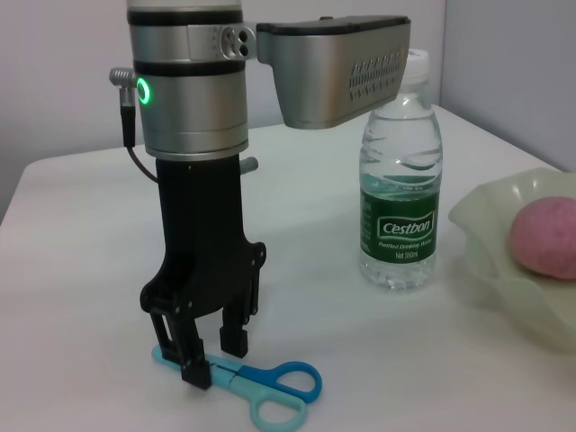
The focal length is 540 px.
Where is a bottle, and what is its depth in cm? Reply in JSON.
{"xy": [401, 184], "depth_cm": 38.1}
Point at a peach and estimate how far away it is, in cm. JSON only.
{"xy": [545, 237], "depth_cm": 40.0}
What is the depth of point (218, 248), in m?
0.302
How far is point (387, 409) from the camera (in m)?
0.326
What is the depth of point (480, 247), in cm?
39.8
